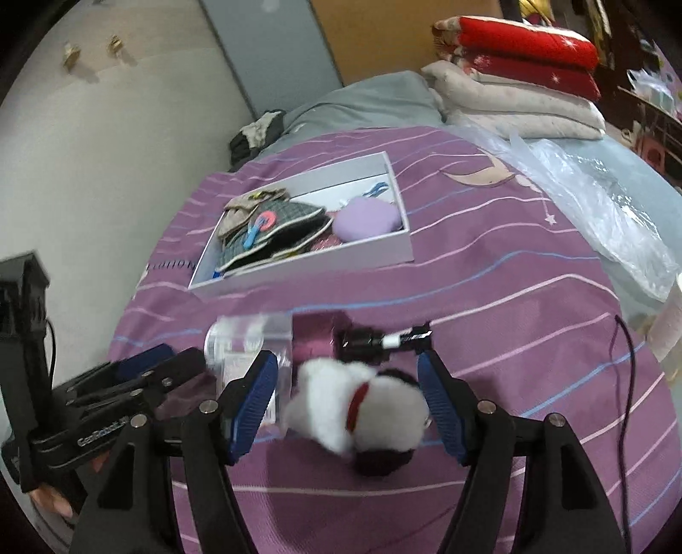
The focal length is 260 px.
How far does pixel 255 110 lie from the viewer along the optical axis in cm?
96.7

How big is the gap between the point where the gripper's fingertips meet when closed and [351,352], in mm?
45

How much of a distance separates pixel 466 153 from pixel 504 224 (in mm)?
160

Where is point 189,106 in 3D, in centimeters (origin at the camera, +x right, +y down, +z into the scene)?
(-52.7, -60.5, 60.2)

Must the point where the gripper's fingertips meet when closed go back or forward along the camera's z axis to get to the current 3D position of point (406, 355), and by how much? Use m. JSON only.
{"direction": "forward", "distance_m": 0.055}

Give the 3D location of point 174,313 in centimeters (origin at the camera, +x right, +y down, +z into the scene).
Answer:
(-21.5, 3.4, 27.7)

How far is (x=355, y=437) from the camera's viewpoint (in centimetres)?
12.4

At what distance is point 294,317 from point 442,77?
0.743m

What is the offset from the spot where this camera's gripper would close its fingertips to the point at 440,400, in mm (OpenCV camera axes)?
(32, 4, -45)

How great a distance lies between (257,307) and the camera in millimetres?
254

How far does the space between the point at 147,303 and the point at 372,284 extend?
0.294 m

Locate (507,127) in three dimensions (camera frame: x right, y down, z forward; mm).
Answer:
(455, -450, 534)

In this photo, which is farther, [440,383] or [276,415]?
[276,415]

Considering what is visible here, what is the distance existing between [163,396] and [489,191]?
34.7 cm

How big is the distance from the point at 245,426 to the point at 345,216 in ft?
0.720

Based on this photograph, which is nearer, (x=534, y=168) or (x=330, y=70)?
(x=534, y=168)

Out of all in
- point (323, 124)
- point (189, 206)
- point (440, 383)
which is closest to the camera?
point (440, 383)

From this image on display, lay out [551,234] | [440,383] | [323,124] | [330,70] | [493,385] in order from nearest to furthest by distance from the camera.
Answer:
[440,383]
[493,385]
[551,234]
[323,124]
[330,70]

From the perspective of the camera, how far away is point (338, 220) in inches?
10.10

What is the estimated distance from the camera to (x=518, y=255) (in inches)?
7.44

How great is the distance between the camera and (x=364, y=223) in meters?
0.247

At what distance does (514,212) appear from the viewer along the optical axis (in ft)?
0.743

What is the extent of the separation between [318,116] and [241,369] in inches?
29.85

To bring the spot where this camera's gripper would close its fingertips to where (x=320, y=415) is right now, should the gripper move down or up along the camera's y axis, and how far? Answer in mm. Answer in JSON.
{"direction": "down", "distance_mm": 34}

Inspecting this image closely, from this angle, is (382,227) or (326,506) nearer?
(326,506)

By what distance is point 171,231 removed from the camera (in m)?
0.403

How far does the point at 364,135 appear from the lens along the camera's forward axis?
47.5 centimetres
